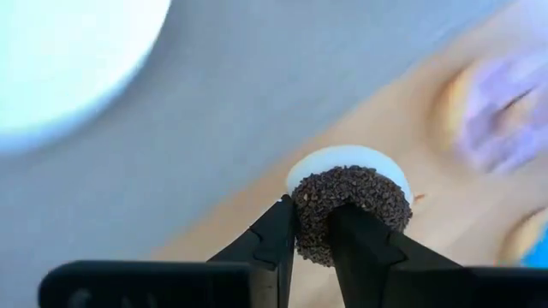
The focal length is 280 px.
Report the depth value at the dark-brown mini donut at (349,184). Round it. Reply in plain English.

I'd estimate 9 centimetres.

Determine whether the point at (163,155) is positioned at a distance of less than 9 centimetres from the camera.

no

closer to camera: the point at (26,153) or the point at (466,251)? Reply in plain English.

That's the point at (26,153).

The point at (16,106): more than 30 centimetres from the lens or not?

no

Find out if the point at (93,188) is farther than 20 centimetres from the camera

no

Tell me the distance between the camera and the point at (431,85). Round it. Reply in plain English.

The point at (431,85) sits about 22 centimetres away.

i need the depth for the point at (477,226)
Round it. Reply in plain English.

Depth: 25 centimetres.

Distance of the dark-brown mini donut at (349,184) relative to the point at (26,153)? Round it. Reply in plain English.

I'd say 16 centimetres.

